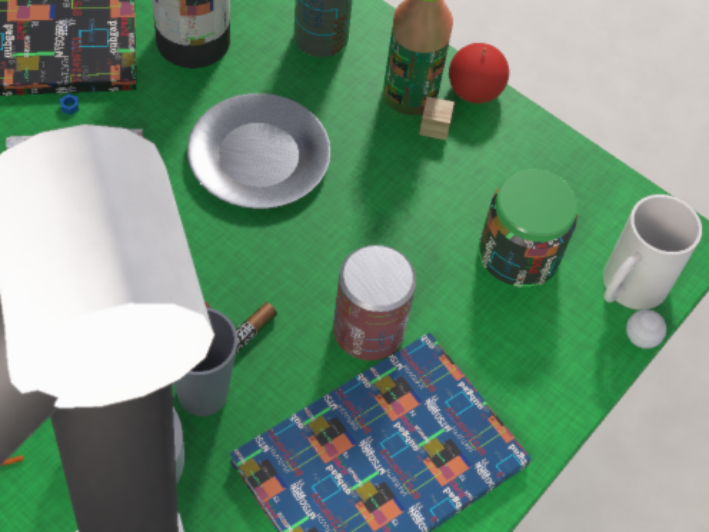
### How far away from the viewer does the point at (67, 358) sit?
0.5 meters

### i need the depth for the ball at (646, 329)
1.2 meters

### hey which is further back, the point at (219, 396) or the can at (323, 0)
the can at (323, 0)

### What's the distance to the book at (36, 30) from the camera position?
1.4 meters

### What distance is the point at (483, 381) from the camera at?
1.2 meters

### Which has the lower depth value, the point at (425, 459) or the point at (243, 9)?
the point at (425, 459)

